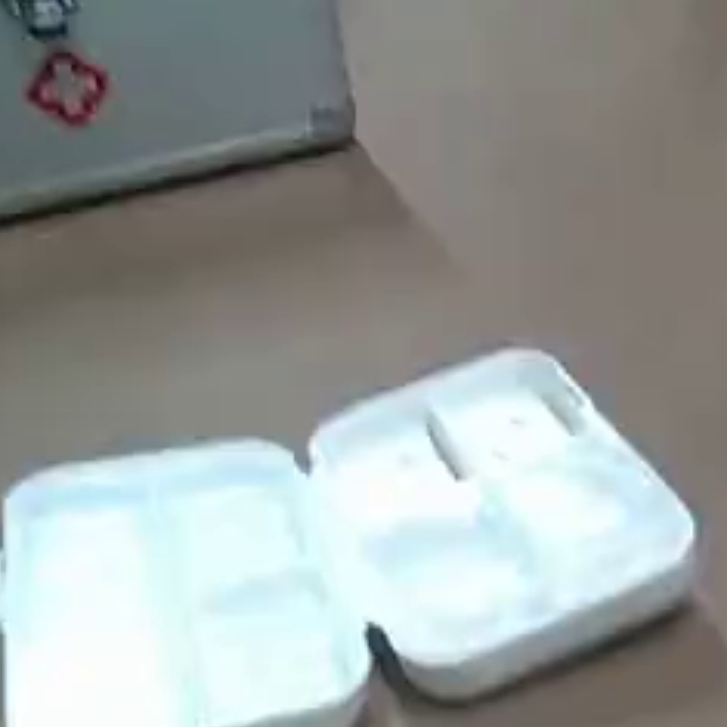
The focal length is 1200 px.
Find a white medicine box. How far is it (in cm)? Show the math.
Location: (184, 595)
Endpoints: (3, 655), (665, 484)
Size in the image = sqrt((665 - 3)**2 + (655 - 484)**2) = 684 px
Physical size ~ 15.3 cm
Depth = focal length * physical size / size in the image = 1200 * 15.3 / 684 = 26.8 cm
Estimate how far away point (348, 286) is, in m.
0.452
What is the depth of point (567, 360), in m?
0.391
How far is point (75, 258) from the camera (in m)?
0.496
